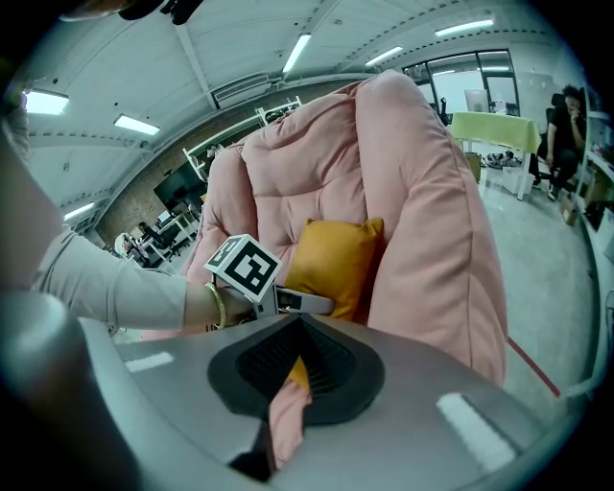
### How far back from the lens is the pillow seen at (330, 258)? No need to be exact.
Somewhere near 24 centimeters.

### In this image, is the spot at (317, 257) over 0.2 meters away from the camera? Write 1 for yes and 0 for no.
1

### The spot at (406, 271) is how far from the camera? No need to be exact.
14 centimeters.

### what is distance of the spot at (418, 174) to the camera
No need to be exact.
15 centimeters or so.

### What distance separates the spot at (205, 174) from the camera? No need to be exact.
I'd estimate 303 centimeters.

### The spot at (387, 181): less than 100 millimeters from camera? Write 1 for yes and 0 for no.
0

